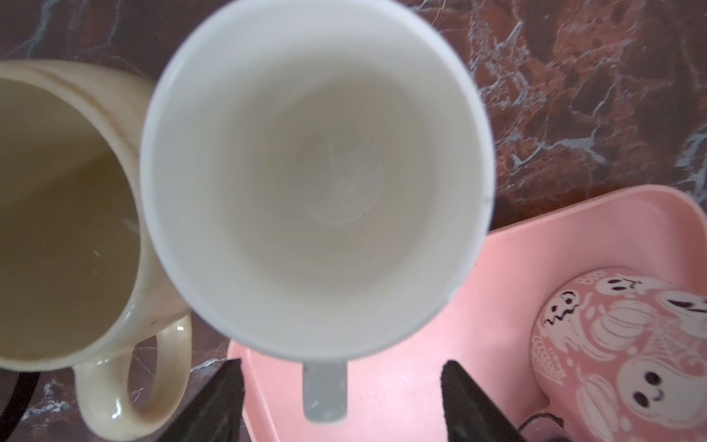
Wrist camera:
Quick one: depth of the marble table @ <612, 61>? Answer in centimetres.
16.0 cm

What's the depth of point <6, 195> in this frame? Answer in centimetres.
10.6 cm

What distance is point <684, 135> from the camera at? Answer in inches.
6.5 in

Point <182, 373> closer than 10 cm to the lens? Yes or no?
No

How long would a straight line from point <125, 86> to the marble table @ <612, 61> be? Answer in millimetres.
225 mm

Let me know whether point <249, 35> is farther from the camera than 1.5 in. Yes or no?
Yes

